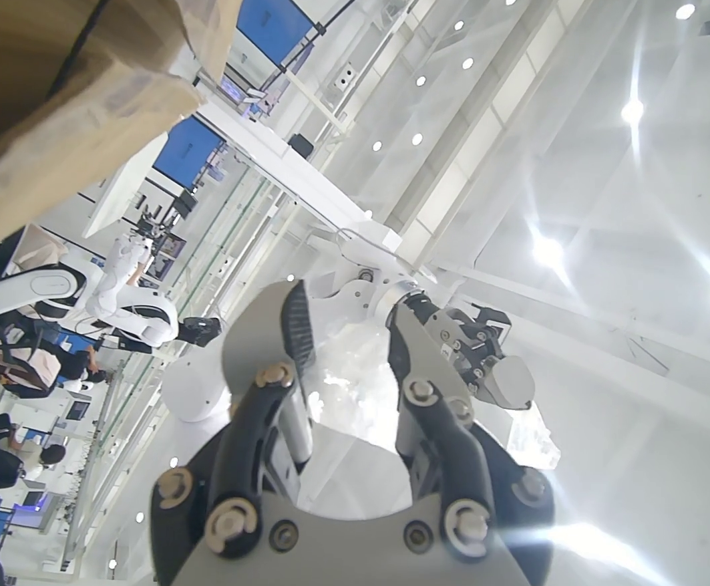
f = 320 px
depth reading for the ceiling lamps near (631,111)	4.53 meters
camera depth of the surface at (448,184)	6.49 meters
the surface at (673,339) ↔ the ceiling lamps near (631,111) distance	3.38 meters
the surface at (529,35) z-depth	5.65 meters
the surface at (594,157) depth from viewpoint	4.82 meters
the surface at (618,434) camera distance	3.78 meters
